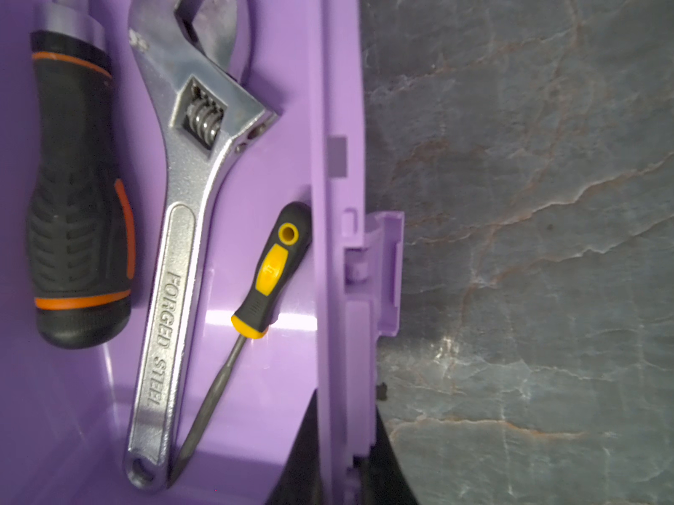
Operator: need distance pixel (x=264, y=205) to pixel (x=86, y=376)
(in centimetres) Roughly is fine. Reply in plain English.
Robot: It comes to 12 centimetres.
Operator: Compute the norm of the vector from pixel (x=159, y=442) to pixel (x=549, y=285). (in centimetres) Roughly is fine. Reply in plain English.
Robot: Close to 18 centimetres.
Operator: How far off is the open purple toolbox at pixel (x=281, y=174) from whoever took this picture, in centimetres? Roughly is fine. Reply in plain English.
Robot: Roughly 11 centimetres.
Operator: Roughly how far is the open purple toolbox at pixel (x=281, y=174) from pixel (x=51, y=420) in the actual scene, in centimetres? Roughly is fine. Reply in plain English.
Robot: Estimated: 14 centimetres.
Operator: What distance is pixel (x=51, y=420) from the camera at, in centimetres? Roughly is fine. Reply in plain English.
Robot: It's 13 centimetres away.
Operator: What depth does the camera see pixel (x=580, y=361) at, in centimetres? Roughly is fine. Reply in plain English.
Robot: 12 centimetres.
